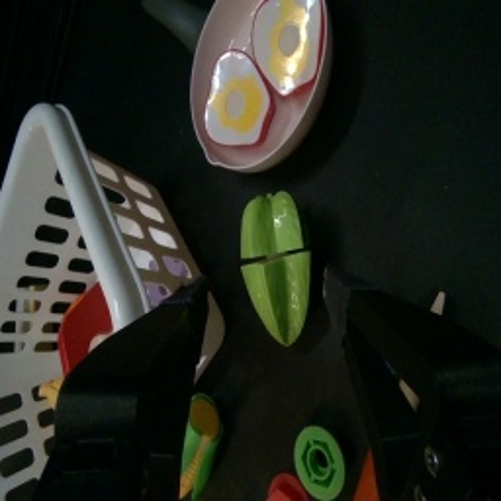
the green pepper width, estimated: 4.7 cm.
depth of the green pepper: 20.1 cm.
